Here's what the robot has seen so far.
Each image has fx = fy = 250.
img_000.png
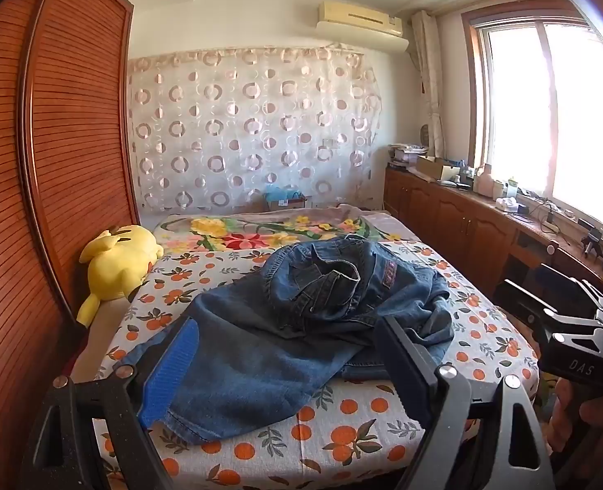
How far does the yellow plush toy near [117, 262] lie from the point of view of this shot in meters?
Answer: 0.62 m
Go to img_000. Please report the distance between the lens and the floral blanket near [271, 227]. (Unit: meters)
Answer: 1.37 m
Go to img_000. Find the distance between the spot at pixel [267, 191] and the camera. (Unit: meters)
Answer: 2.20 m
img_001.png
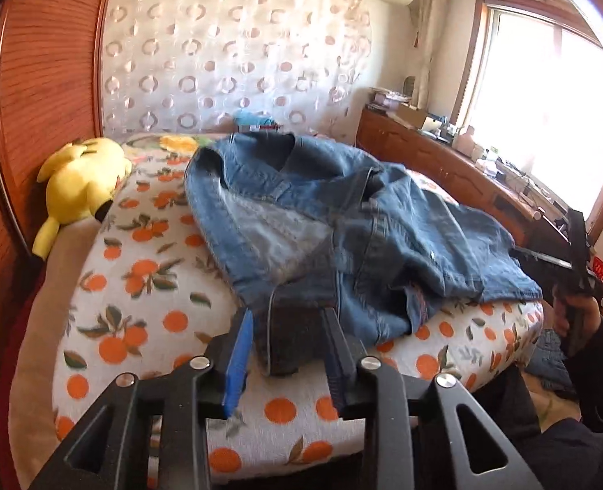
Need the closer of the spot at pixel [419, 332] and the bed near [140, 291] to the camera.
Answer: The bed near [140, 291]
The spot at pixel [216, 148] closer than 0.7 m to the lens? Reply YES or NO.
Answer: YES
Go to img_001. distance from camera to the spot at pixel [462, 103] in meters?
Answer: 1.53 m
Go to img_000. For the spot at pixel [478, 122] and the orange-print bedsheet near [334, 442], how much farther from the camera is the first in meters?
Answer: 1.31 m
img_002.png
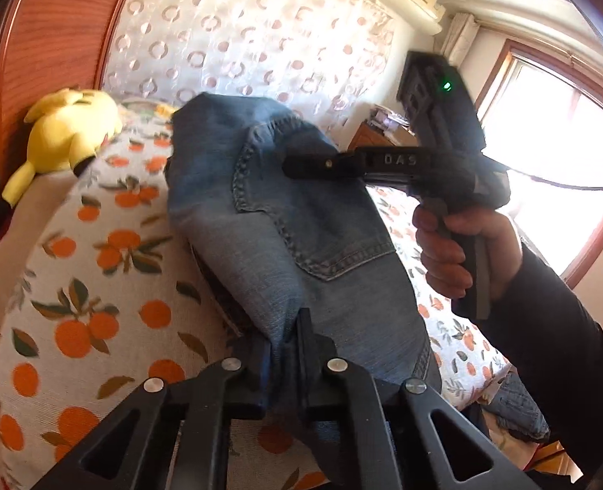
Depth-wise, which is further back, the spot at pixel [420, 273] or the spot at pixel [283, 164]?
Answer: The spot at pixel [420, 273]
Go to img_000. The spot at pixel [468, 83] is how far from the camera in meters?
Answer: 1.44 m
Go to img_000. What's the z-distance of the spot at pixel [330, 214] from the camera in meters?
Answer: 1.57 m
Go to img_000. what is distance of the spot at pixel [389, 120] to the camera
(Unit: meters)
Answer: 2.15 m
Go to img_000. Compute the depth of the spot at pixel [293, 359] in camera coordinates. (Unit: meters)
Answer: 0.27 m
